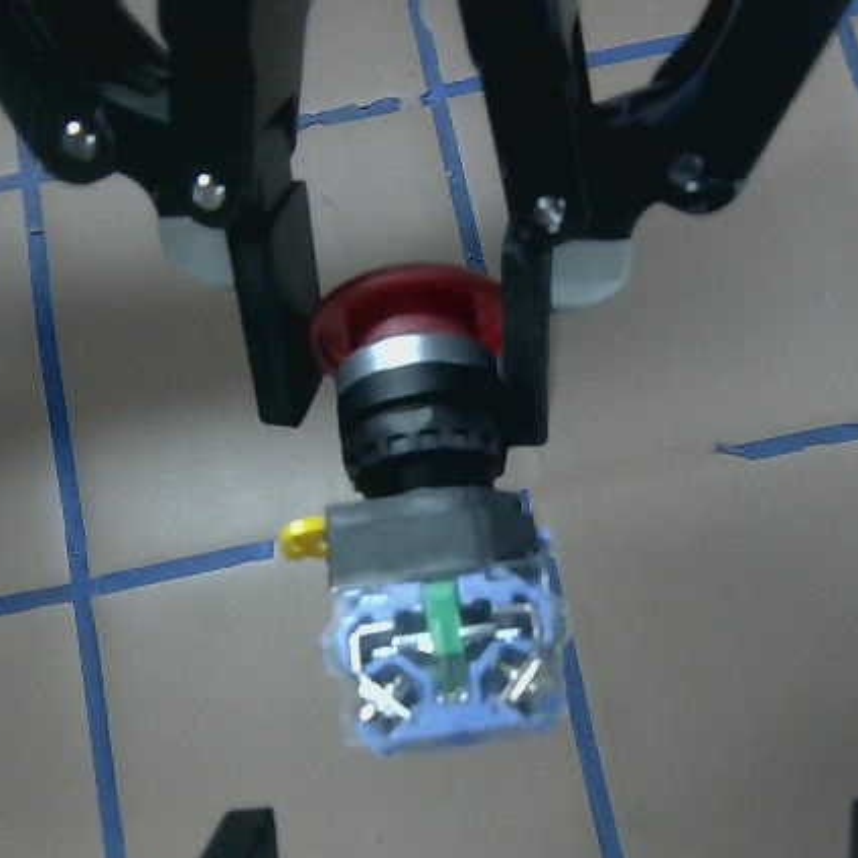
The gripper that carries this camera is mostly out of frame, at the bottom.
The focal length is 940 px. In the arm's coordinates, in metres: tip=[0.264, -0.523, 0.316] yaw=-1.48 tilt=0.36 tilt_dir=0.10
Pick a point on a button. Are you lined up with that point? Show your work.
Button: at (431, 548)
Where the gripper would land: (522, 762)
Offset right in the image ≈ -0.022 m
Offset up in the image ≈ 0.047 m
Image right, in the arm's axes = (cos(yaw), sin(yaw)) = (cos(-1.48), sin(-1.48)) = (0.091, -0.996)
Image up, in the arm's axes = (-sin(yaw), cos(yaw)) = (0.996, 0.091)
Move = offset right × image right + offset up × image up = -0.022 × (0.091, -0.996) + 0.047 × (0.996, 0.091) = (0.045, 0.026) m
Goal = tip + move = (0.264, -0.523) + (0.045, 0.026) = (0.309, -0.497) m
Distance to move = √(0.045² + 0.026²) = 0.052 m
Lined up (within 0.02 m)? 0.052 ≥ 0.02, so no
